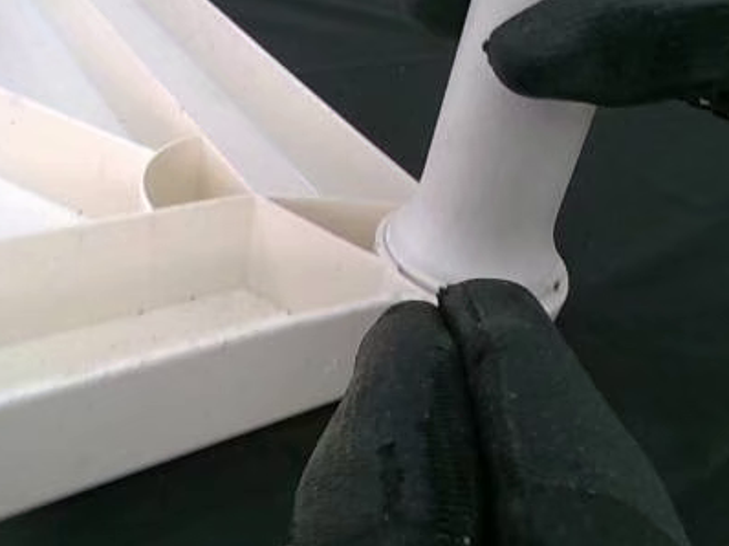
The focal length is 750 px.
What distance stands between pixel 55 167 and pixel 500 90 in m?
0.15

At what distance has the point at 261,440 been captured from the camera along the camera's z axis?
0.18 m

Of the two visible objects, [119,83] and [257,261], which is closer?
[257,261]

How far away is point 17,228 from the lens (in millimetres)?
231

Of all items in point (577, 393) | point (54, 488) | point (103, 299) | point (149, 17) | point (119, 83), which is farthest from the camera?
point (149, 17)

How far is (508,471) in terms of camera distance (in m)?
0.06

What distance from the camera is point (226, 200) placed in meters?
0.20

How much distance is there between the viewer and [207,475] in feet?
0.57

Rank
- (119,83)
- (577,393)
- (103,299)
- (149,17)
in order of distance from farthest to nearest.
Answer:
(149,17)
(119,83)
(103,299)
(577,393)

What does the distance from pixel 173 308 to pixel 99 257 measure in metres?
0.03

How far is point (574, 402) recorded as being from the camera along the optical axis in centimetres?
6.9

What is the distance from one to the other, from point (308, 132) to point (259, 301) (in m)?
0.09

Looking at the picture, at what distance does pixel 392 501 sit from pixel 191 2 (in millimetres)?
330

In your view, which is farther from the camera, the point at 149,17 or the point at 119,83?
the point at 149,17

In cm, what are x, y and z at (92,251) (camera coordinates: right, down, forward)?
(-6.9, -0.5, 19.1)

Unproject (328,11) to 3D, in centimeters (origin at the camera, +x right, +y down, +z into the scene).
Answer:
(-2.3, -16.6, 46.7)

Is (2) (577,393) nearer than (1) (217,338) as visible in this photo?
Yes

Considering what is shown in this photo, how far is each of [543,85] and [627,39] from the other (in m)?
0.02

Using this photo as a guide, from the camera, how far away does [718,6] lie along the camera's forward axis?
14.1cm

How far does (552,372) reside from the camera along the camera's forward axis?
0.07 m

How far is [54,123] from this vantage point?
0.757 ft

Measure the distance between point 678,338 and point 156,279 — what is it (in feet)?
0.58

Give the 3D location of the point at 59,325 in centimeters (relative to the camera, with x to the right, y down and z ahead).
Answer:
(-7.8, 1.3, 19.5)
